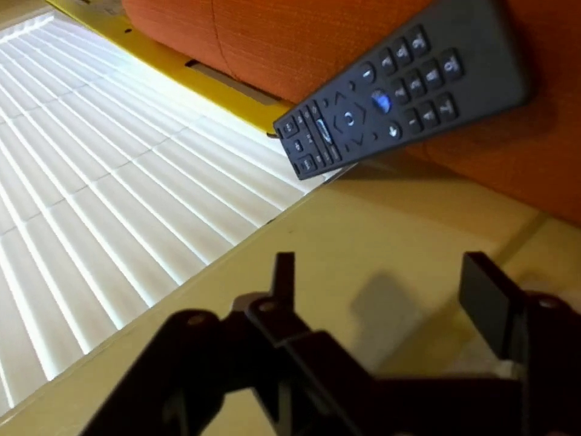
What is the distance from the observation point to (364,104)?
224mm

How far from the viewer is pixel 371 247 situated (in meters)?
0.24

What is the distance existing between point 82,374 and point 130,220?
0.472 feet

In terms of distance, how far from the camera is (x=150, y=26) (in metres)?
0.45

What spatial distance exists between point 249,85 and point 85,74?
389mm

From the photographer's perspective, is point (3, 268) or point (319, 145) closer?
point (319, 145)

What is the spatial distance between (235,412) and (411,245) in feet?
0.39

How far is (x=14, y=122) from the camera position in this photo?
22.13 inches

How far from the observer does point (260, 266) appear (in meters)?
0.25

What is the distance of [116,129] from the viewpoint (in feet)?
1.57

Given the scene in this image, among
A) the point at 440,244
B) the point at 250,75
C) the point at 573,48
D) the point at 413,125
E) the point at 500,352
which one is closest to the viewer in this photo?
the point at 500,352

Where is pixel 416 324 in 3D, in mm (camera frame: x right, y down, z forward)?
(57, 48, 199)

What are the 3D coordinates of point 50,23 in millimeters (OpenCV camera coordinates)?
(-518, -420, 974)

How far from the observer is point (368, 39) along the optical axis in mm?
226

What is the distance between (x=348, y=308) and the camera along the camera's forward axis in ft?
0.69

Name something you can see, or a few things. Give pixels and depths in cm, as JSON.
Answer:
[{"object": "wall", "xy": [333, 242], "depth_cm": 24.8}]

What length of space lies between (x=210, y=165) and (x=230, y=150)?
23 mm

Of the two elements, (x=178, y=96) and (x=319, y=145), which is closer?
(x=319, y=145)
